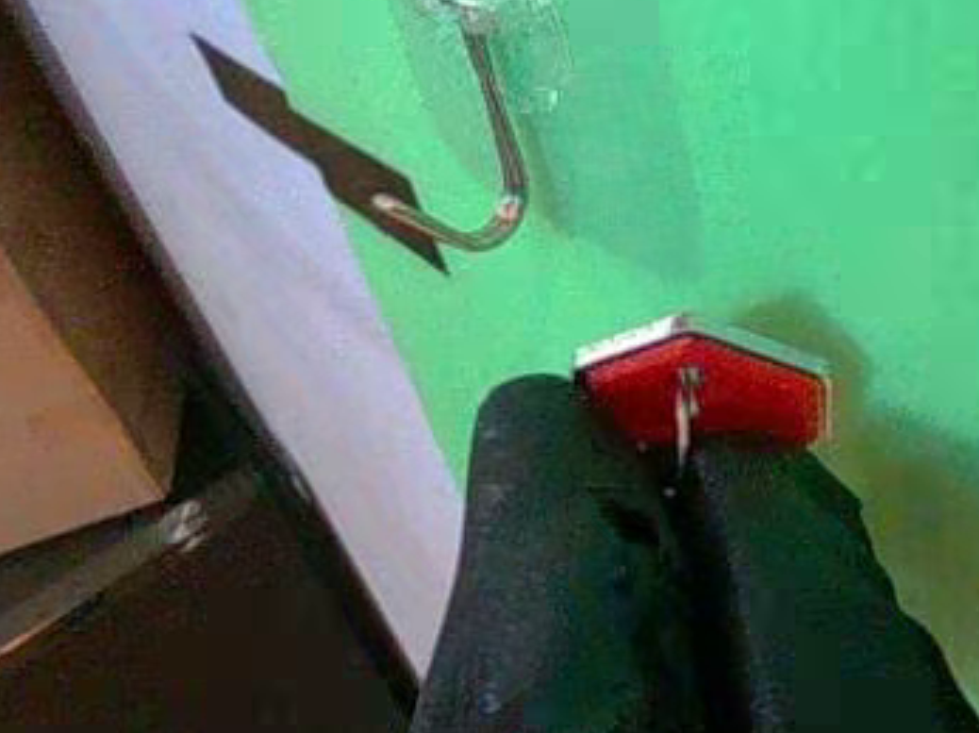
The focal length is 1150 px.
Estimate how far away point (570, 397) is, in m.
0.095
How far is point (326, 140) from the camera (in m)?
0.200
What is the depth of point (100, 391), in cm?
54.1
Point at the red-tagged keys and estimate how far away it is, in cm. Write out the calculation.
Location: (703, 389)
Edges: (584, 384), (827, 384)
Span in pixels = 827 − 584 = 243 px
Physical span ≈ 2.1 cm
Depth = focal length × physical span ÷ span in pixels = 1150 × 2.1 ÷ 243 = 9.9 cm
